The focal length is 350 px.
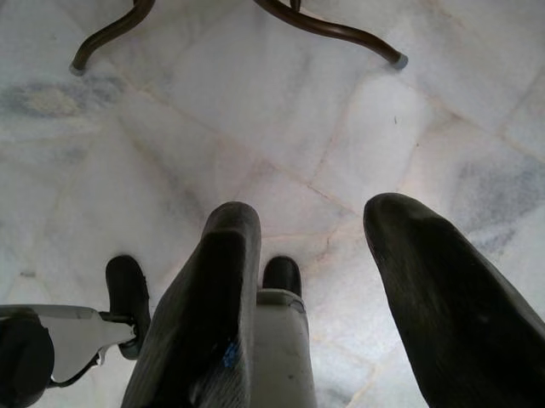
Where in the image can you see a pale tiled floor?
[281, 127]

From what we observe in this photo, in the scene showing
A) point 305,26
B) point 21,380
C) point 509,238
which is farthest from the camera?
point 509,238

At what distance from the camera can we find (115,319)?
560 millimetres

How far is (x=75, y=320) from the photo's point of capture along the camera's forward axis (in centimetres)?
42.1

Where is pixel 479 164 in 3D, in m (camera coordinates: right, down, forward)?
(0.381, -0.067, 0.635)

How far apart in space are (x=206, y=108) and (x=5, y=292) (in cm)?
54.6

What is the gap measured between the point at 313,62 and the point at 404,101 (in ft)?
0.610

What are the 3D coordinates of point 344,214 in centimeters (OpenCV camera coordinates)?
(13.4, 2.6, 64.7)

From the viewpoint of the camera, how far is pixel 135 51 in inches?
26.83

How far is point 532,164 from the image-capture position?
628mm

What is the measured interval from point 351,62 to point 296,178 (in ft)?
0.803

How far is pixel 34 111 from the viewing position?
2.281 feet

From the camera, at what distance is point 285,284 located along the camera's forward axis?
2.021 feet

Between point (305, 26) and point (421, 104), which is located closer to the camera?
point (305, 26)

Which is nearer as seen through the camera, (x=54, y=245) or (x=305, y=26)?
(x=305, y=26)

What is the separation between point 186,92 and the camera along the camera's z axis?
67.2 centimetres

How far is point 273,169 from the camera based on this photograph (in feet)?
2.157

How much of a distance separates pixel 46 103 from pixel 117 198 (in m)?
0.247
